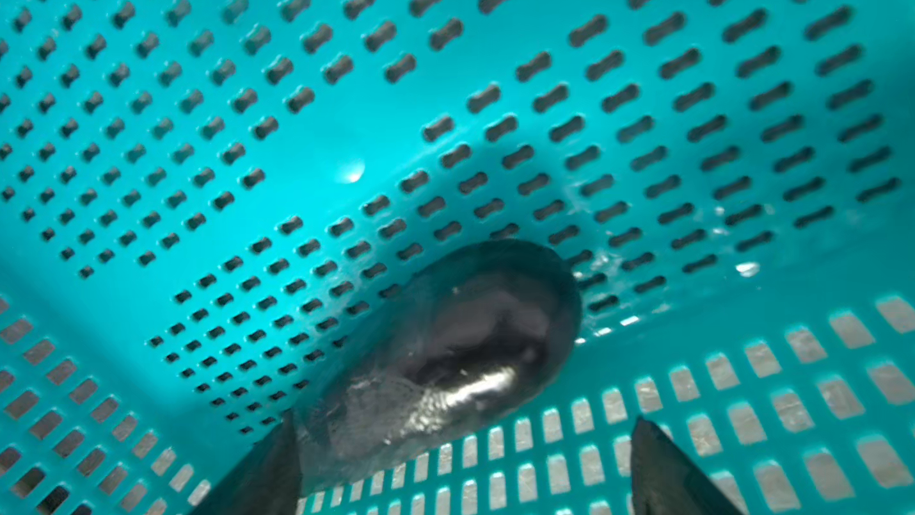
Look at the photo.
How far ahead of the fingertips is the eggplant near 462,342, measured along the gripper's pointing direction in cm?
The eggplant near 462,342: 2.8 cm.
how far left or right do the fingers have to go to be in line with the teal basket near 375,30
(Unit: cm)
About 2.2 cm left.
From the hand camera, give the teal basket near 375,30's vertical offset from the gripper centerline. (Unit: cm)
Moving 7.3 cm up aligns it.
Sideways distance, fingertips to the eggplant near 462,342 in cm?
Looks like 0.1 cm right.
